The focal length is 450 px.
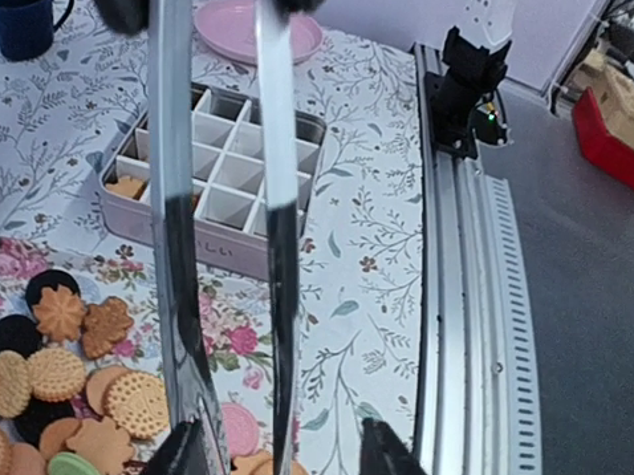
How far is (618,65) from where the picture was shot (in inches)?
41.56

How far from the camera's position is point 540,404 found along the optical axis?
38.6cm

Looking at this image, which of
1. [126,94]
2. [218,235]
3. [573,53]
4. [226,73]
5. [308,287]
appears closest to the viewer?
[218,235]

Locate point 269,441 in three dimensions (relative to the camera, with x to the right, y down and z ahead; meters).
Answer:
(-0.032, 0.150, 0.309)

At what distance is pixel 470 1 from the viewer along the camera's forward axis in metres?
0.471

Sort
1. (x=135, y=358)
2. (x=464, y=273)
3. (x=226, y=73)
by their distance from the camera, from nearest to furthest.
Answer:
(x=135, y=358) < (x=464, y=273) < (x=226, y=73)

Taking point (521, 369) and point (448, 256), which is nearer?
point (521, 369)

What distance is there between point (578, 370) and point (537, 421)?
9.1 cm

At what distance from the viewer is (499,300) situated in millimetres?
450

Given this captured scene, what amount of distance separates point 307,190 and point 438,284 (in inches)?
6.48

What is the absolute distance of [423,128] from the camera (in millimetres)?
607

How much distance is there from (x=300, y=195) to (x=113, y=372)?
0.709 ft

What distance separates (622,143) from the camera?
0.650m

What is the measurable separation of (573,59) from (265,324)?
76.5 cm

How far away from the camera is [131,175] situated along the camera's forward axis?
37.4 cm

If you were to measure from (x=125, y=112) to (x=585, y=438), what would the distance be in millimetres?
614

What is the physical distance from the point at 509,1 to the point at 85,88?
0.519 m

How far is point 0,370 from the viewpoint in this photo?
256mm

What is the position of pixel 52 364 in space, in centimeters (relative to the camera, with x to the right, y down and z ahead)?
(-18.7, 9.4, 27.7)

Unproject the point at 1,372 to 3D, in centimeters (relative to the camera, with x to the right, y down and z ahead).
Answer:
(-21.9, 9.9, 25.5)

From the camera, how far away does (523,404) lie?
1.258ft

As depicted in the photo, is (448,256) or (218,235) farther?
(448,256)

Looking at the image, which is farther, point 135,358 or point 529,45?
point 529,45
